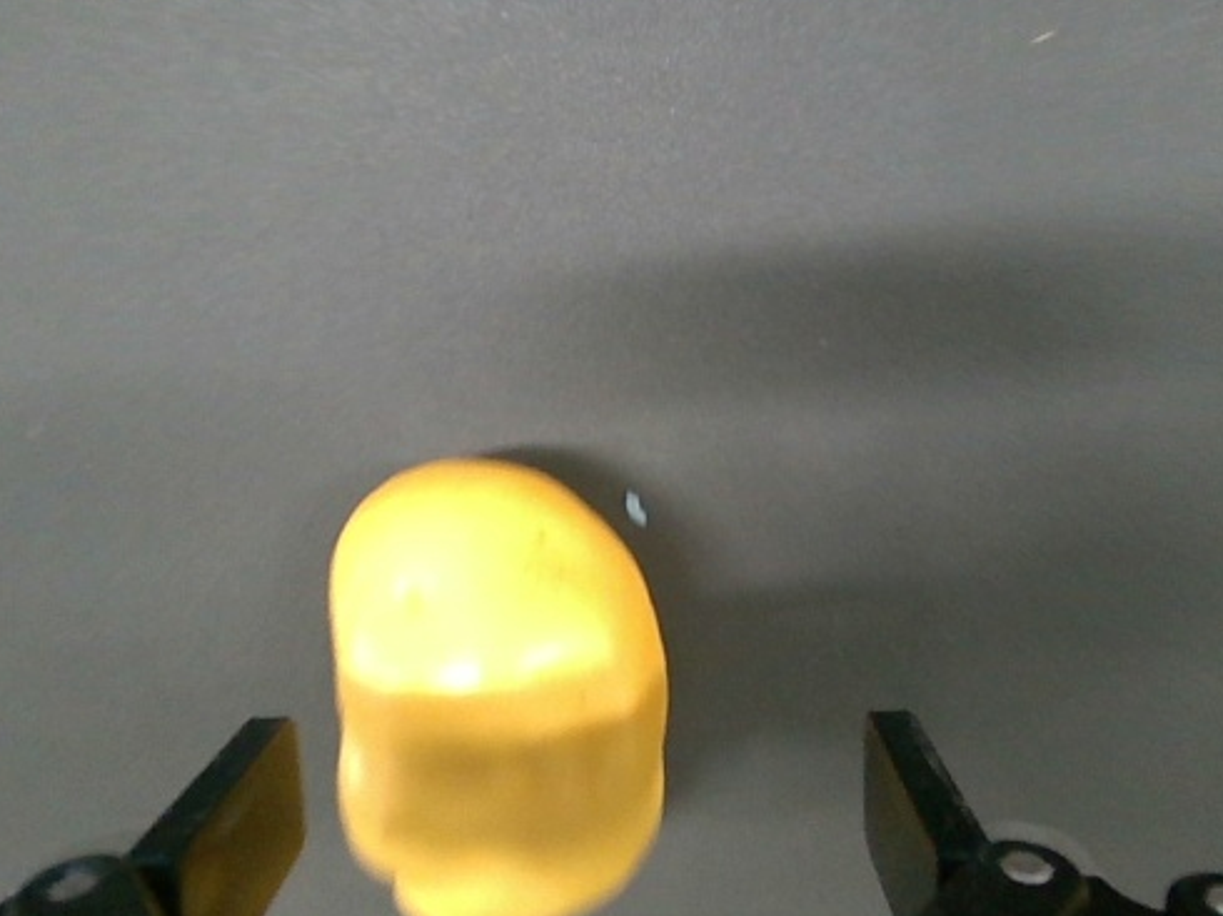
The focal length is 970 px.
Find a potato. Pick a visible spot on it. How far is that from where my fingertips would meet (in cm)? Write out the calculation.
Where the fingertips would meet: at (586, 778), depth ~ 16.4 cm
Potato: at (495, 705), depth ~ 16.3 cm
Forward = object depth - fingertip depth = 16.3 - 16.4 = -0.1 cm
Right of the fingertips ~ -1.5 cm
Down from the fingertips ~ -1.3 cm
Total distance = sqrt(forward**2 + right**2 + down**2) = sqrt((-0.1)**2 + (-1.5)**2 + (-1.3)**2) = 2.0 cm
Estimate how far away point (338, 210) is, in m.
0.184
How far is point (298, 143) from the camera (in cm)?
18.1
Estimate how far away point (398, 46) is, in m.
0.176
